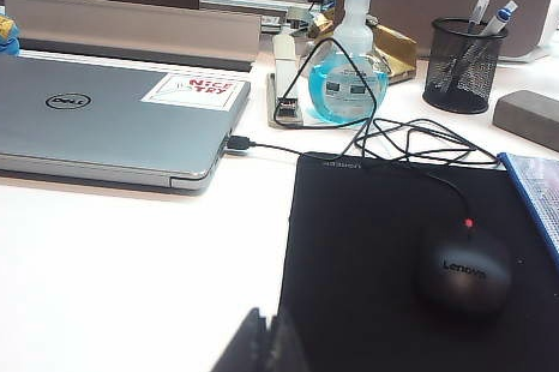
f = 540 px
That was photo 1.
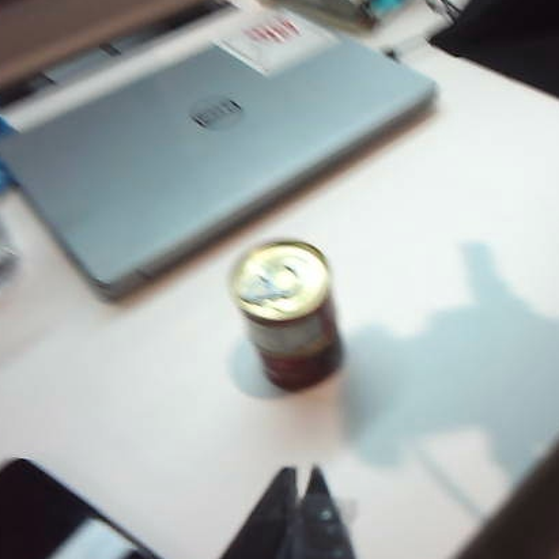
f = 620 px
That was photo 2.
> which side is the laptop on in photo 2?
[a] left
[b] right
a
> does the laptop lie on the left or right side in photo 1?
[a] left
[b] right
a
